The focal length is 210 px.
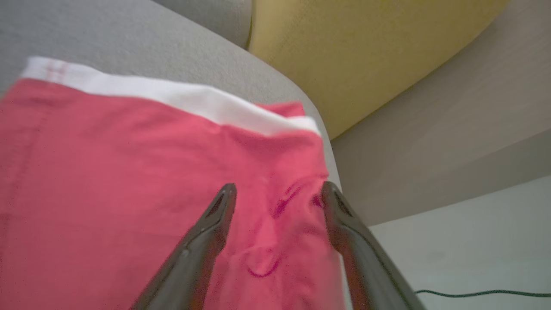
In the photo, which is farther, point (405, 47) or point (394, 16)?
point (405, 47)

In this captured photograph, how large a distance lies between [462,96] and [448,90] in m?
0.028

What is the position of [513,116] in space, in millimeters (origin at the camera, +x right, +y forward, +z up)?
(364, 306, 86)

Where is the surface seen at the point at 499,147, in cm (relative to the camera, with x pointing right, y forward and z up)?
(35.3, 31.9, 3.9)

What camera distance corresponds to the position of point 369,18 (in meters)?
0.311

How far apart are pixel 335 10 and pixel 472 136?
0.305 metres

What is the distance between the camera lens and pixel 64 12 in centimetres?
15.6

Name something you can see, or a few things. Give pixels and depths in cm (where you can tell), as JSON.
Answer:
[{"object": "grey cushion", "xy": [129, 34], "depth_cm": 18.7}, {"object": "folded red garment", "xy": [129, 172]}, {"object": "dark cable", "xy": [473, 294]}]

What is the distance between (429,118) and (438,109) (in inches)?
0.84

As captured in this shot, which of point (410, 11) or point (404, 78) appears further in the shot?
point (404, 78)

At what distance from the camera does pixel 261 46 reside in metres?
0.390

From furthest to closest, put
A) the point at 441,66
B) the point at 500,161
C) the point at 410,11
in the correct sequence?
the point at 441,66 > the point at 500,161 > the point at 410,11

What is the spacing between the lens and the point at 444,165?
379mm

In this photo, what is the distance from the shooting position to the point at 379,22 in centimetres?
31.5

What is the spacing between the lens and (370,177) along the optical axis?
1.628 ft

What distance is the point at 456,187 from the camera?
16.34 inches

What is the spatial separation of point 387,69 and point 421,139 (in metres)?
0.153

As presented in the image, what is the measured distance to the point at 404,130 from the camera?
17.54 inches
